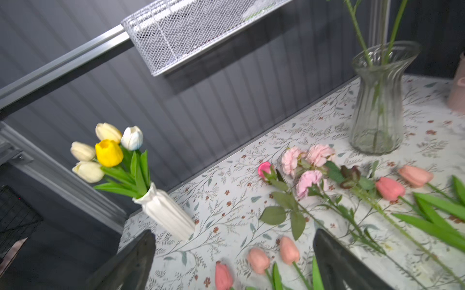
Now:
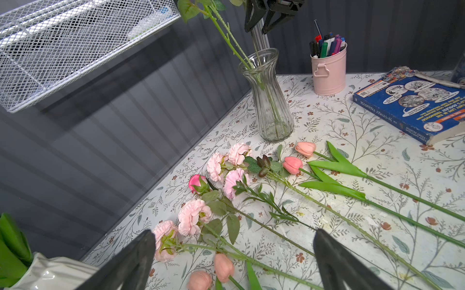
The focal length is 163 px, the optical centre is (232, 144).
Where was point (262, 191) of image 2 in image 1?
[340, 203]
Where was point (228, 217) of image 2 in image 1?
[294, 214]
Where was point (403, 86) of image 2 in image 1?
out of view
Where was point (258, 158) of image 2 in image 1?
[343, 167]
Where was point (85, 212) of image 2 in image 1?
[173, 161]
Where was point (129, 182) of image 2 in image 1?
[206, 148]
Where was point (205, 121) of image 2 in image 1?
[283, 110]
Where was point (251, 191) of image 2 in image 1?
[328, 199]
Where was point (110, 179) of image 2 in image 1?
[194, 142]
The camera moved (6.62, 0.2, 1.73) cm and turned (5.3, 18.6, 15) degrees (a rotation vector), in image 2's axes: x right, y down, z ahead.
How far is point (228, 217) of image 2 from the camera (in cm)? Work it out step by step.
Match in image 1: (294, 214)
Lens distortion: small, but non-square pixels can throw off triangulation
Depth ≈ 37.8 cm
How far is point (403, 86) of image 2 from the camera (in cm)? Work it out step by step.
Match in image 1: out of view, so can't triangulate
Depth ≈ 38.6 cm
